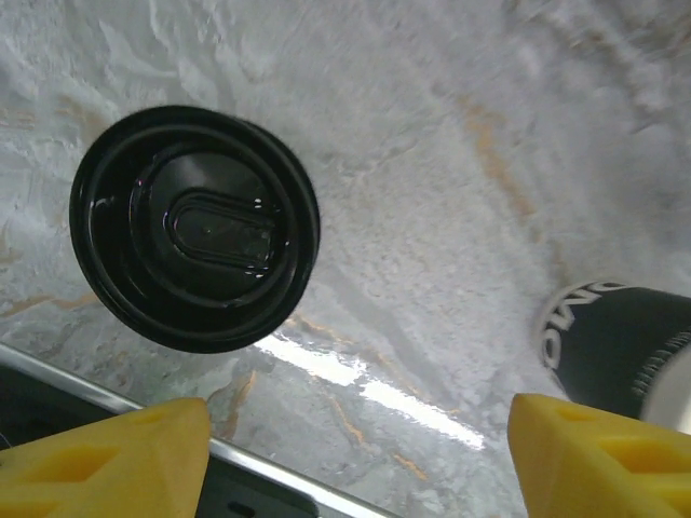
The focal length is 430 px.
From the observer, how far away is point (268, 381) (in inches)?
8.97

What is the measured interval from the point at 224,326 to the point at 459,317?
0.12 meters

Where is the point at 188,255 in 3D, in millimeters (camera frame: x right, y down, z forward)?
(-72, -2, 187)

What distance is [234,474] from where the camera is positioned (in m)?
0.24

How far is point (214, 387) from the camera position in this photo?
226 millimetres

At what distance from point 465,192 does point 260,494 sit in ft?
0.66

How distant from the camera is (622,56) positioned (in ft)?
0.69

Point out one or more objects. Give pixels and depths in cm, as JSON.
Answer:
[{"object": "black lid", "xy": [195, 227], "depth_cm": 18.3}]

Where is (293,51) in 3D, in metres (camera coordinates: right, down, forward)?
(-0.027, -0.098, 0.197)

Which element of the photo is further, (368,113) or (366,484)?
(366,484)

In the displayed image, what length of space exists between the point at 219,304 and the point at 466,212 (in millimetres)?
130

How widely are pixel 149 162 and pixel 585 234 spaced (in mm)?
217

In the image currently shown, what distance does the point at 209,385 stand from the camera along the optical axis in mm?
225

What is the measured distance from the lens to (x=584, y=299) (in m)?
0.21

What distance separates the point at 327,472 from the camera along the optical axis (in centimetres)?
24.2

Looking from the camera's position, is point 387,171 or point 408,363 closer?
point 387,171

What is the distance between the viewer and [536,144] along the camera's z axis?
216 millimetres
